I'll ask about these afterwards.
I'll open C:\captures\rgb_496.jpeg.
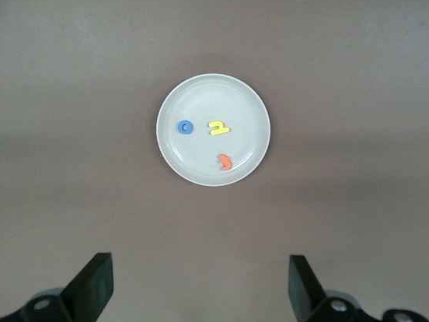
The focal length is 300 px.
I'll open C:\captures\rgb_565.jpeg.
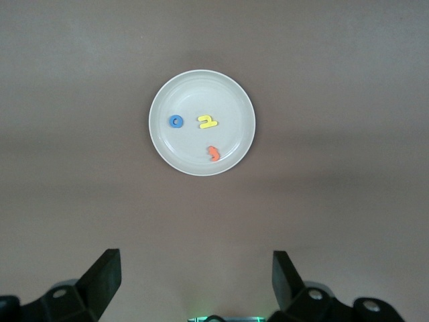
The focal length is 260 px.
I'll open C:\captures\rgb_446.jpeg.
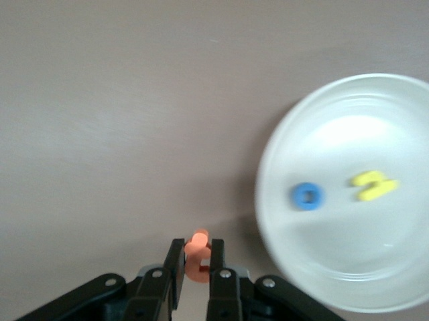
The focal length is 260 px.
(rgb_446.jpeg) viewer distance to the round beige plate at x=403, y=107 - 0.223 m
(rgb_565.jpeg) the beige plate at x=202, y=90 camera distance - 0.483 m
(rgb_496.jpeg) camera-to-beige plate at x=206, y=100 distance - 0.529 m
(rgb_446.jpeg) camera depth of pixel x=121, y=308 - 0.105 m
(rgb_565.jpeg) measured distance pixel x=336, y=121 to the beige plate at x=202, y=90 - 0.269 m
